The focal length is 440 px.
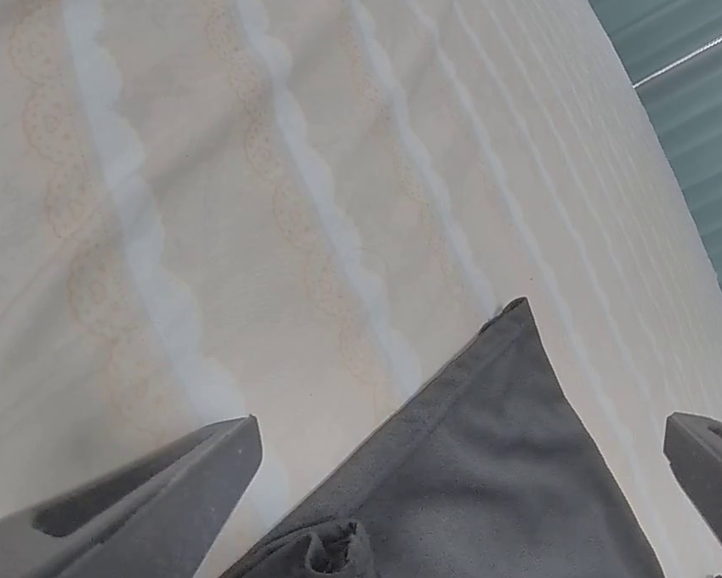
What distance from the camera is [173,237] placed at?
0.468 ft

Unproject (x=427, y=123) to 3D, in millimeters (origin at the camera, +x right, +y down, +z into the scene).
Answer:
(38, -98, 250)

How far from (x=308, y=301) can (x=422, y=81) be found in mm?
172

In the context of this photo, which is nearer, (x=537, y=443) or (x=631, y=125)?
(x=537, y=443)

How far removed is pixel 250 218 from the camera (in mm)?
163

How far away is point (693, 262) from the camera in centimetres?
73.3

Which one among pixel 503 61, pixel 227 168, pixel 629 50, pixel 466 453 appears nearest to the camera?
pixel 227 168

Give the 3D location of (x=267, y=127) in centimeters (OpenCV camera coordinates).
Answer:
(-4.0, -6.5, 17.6)

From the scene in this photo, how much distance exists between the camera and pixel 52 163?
120 mm

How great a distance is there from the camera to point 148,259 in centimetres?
13.5

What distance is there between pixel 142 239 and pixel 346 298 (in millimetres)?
80

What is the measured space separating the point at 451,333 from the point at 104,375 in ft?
0.49

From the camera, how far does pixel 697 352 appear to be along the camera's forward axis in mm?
539

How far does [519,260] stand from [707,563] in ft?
1.42

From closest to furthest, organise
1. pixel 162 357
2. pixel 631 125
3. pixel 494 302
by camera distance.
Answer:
pixel 162 357 < pixel 494 302 < pixel 631 125

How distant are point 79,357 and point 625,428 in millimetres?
354

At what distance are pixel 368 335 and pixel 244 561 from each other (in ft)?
0.31

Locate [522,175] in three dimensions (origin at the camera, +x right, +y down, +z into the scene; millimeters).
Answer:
(121, -85, 312)

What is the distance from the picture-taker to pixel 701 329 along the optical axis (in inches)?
23.51

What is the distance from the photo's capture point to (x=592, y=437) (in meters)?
0.25

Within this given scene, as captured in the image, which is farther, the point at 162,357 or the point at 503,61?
the point at 503,61

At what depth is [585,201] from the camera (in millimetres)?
389

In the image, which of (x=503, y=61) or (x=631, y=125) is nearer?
(x=503, y=61)
